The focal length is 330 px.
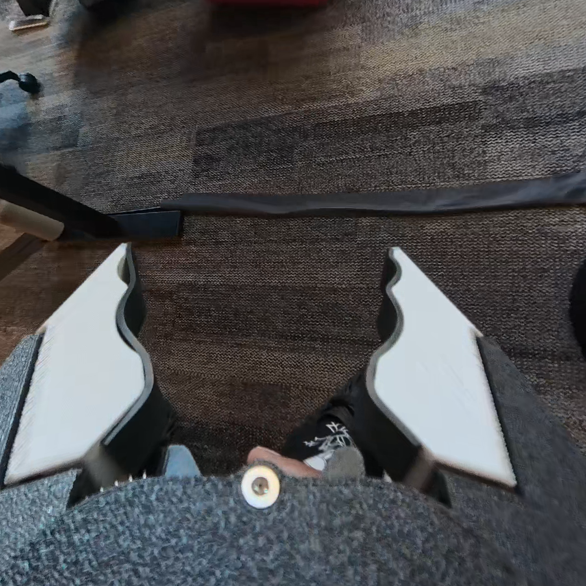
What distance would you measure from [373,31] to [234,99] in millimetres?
428

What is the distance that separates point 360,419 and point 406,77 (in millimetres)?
1019

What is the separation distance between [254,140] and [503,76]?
0.624 metres

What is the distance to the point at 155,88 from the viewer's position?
1.053 m

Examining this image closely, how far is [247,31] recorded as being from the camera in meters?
0.998

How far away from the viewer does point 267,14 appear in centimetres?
98.8

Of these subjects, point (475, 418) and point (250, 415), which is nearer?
point (475, 418)

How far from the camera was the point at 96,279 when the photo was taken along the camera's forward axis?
10.1 centimetres

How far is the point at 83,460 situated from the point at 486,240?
0.856m

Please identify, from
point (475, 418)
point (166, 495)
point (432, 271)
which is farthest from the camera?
point (432, 271)

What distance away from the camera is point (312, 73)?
923 mm

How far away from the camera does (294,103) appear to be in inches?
36.32

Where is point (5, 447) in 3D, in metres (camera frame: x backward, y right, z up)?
(-0.057, -0.054, -0.028)

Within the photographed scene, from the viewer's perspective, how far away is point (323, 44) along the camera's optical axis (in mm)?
928

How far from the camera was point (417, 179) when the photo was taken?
816 millimetres

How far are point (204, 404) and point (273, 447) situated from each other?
0.207 meters

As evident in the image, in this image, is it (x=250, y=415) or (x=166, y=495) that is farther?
(x=250, y=415)

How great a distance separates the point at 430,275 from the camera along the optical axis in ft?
2.562

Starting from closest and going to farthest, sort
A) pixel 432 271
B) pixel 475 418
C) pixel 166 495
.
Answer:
pixel 166 495, pixel 475 418, pixel 432 271

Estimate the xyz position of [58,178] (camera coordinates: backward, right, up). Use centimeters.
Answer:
(-110.3, -86.8, 42.5)

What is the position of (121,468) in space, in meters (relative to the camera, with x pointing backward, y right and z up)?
(-0.065, -0.035, -0.035)

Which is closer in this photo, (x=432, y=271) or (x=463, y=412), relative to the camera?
(x=463, y=412)

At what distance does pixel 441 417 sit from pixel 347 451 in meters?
0.022
